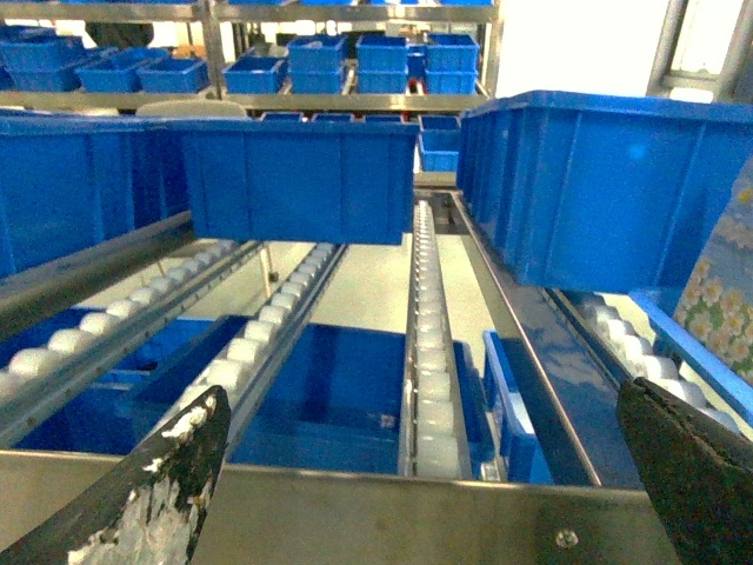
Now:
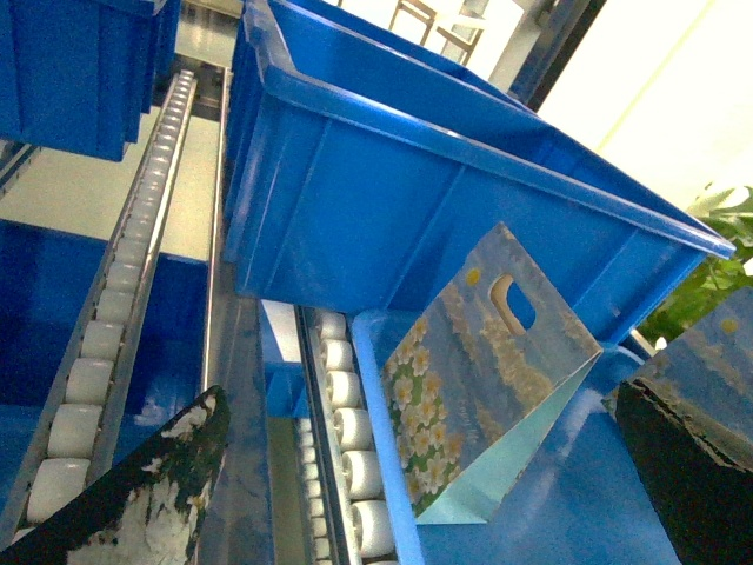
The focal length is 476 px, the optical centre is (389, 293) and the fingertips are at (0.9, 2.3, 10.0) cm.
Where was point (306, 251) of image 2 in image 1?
[575, 231]
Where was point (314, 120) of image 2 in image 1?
[567, 119]
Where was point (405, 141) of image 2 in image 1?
[647, 114]
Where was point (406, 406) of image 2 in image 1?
[709, 335]
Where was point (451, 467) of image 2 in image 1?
out of view
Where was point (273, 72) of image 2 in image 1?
[534, 92]
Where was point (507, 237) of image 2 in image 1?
out of view
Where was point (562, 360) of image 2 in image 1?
out of view
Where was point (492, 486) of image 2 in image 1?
out of view
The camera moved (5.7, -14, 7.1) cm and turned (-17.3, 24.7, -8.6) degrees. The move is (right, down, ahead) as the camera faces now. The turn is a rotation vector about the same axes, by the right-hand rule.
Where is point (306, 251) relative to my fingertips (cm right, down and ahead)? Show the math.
Same point in image 1: (575, 231)
Lens distortion: small
With the camera's turn undone = (575, 231) rotated by (17.3, -24.7, 8.6) degrees = (384, 98)
Disparity in y = 98 − 251 = -153 px
Pixels from centre = 98 − 293 = -195 px
Depth = (focal length × move down − pixels from centre × move ahead) / disparity = (476 × (-14) − (-195) × 7.1) / (-153) = (-6664 − (-1384.5)) / (-153) = -5279.5 / (-153) = 34.5 cm
Right of the camera = (x − centre x) × depth / focal length = (306 − 389) × 34.5 / 476 = -6.0 cm
Down from the camera = (y − centre y) × depth / focal length = (251 − 293) × 34.5 / 476 = -3.0 cm
Offset = (right, down, depth) − fingertips = (-6.0, -3.0, 34.5) − (0.9, 2.3, 10.0) = (-6.9, -5.3, 24.5) cm
If I closed now, would that point be between the fingertips? no
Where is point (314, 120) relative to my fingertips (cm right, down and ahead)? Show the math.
Same point in image 1: (567, 119)
Lens distortion: small
With the camera's turn undone = (567, 119) rotated by (17.3, -24.7, 8.6) degrees = (401, -31)
Disparity in y = -31 − 120 = -151 px
Pixels from centre = -31 − 293 = -324 px
Depth = (focal length × move down − pixels from centre × move ahead) / disparity = (476 × (-14) − (-324) × 7.1) / (-151) = (-6664 − (-2300.4)) / (-151) = -4363.6 / (-151) = 28.9 cm
Right of the camera = (x − centre x) × depth / focal length = (314 − 389) × 28.9 / 476 = -4.6 cm
Down from the camera = (y − centre y) × depth / focal length = (120 − 293) × 28.9 / 476 = -10.5 cm
Offset = (right, down, depth) − fingertips = (-4.6, -10.5, 28.9) − (0.9, 2.3, 10.0) = (-5.5, -12.8, 18.9) cm
If I closed now, would that point be between the fingertips? no
